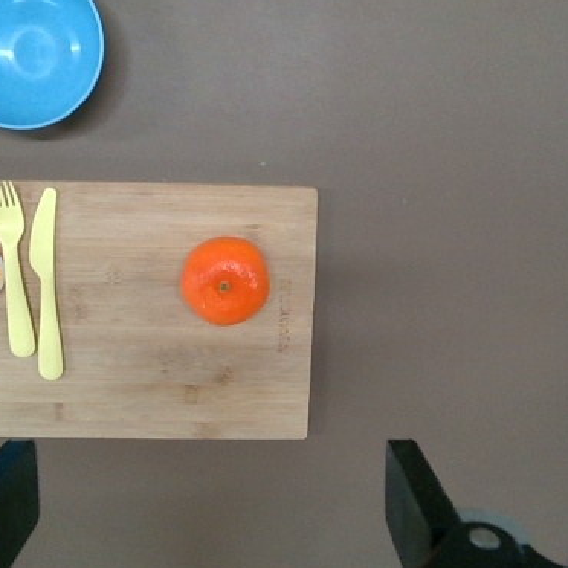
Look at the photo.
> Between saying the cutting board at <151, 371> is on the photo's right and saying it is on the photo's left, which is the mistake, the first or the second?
The first
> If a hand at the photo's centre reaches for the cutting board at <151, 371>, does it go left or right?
Left
